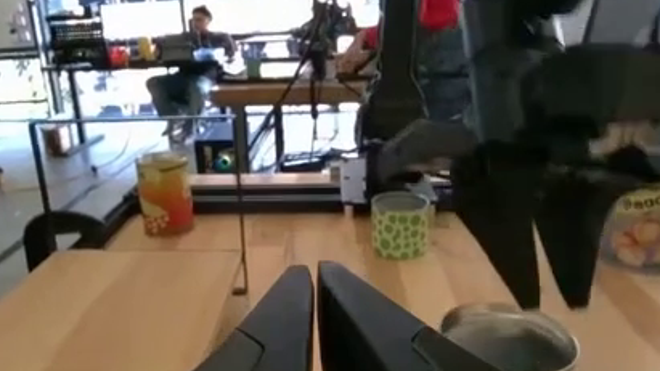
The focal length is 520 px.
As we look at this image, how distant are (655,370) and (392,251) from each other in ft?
0.828

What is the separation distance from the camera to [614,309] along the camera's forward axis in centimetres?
49.2

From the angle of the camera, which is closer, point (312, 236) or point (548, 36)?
point (548, 36)

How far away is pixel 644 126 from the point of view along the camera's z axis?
0.959 ft

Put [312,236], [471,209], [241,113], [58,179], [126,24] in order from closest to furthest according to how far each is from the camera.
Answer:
[471,209] → [312,236] → [241,113] → [58,179] → [126,24]

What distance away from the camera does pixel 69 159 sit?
345.9 centimetres

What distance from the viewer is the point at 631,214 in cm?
54.3

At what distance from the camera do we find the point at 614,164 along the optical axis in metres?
0.323

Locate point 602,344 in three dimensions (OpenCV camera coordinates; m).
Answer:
(0.216, 0.127, 0.442)

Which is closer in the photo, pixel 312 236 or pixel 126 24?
pixel 312 236

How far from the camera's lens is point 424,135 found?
0.288 m

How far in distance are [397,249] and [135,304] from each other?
0.292m

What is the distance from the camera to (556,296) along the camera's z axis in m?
0.515

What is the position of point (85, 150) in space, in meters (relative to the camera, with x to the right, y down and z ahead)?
(-1.654, -0.241, 3.342)

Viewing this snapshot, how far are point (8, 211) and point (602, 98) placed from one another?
10.915 feet

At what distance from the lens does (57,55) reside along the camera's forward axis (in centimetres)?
342.1

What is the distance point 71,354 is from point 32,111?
3.887 m

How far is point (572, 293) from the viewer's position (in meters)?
0.320

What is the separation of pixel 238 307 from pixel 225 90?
1.658 metres

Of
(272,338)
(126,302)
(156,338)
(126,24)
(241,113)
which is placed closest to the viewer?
(272,338)

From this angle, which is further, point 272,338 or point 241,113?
point 241,113

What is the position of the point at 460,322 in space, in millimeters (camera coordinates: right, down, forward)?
(70, 75, 296)

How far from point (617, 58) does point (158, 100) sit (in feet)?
11.187
